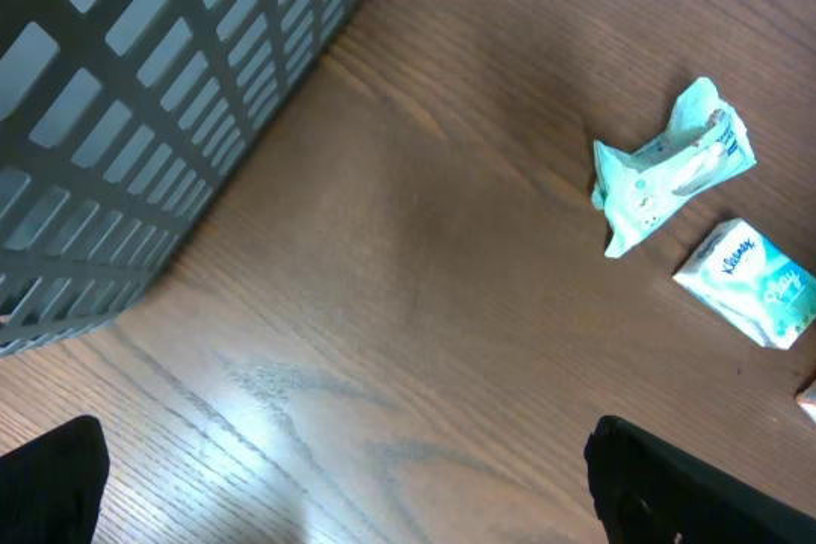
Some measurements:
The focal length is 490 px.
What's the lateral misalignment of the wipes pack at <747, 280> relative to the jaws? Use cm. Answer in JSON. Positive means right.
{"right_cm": 25.7}
